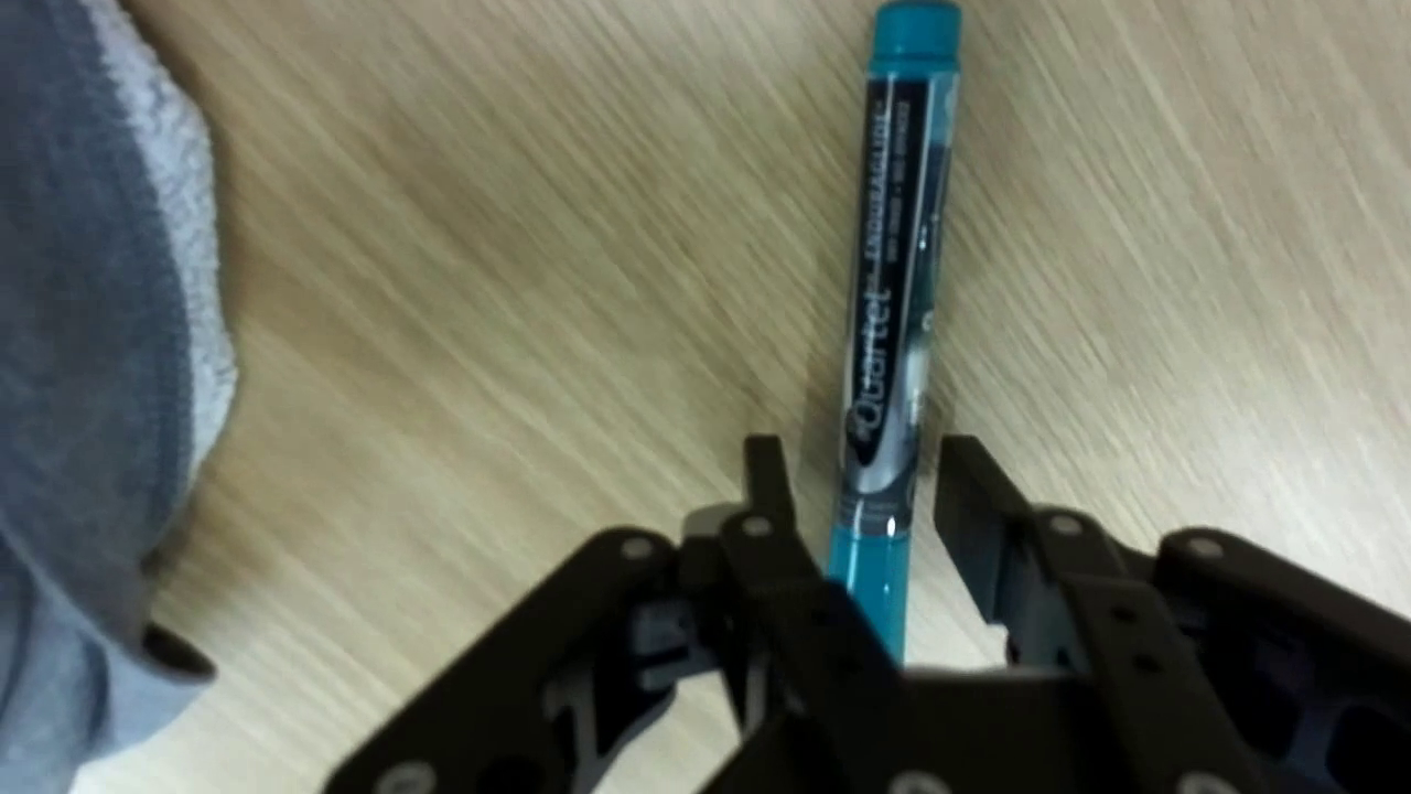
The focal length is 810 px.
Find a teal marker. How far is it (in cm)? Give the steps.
Position in the image: (900, 288)
Endpoints: (851, 324), (931, 332)
Size in the image = √((931 − 851)² + (332 − 324)²) = 80 px
Real size ≈ 1.5 cm
Distance = focal length × real size ÷ size in the image = 810 × 1.5 ÷ 80 = 15.2 cm
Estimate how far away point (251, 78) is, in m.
0.139
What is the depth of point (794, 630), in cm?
9.4
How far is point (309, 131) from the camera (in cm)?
14.3
